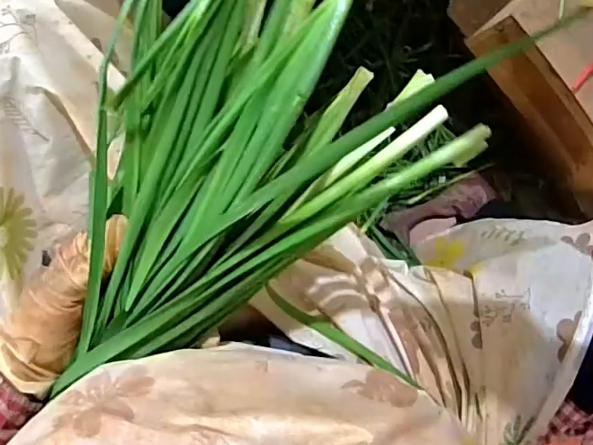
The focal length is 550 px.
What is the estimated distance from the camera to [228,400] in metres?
0.250

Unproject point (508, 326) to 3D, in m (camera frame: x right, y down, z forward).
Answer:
(0.186, 0.091, 0.446)

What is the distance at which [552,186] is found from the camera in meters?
0.852

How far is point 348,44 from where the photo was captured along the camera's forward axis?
2.401 feet

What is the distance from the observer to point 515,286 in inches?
18.93

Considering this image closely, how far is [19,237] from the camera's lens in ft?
1.193

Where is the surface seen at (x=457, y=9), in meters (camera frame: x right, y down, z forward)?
(0.219, -0.271, 0.656)

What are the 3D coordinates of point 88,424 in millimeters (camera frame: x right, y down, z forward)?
(-91, 93, 222)

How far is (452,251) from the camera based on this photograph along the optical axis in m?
0.660

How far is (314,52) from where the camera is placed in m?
0.240

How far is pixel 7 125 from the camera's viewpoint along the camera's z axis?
1.075ft

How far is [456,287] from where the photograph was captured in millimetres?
510
